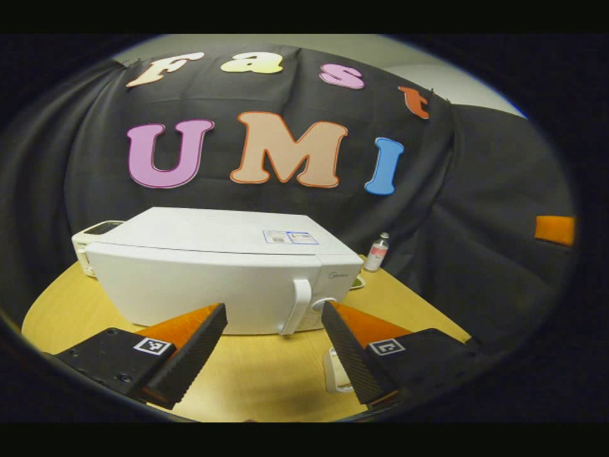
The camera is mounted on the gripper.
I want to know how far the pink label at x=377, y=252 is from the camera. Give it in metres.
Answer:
around 0.672m
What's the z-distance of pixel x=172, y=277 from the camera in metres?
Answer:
around 0.203m
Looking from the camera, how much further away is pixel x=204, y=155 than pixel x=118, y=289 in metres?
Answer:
around 0.346m
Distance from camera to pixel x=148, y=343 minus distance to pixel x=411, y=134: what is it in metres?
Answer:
around -0.532m
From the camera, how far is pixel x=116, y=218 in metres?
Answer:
around 0.483m
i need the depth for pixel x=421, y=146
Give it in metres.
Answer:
around 0.606m
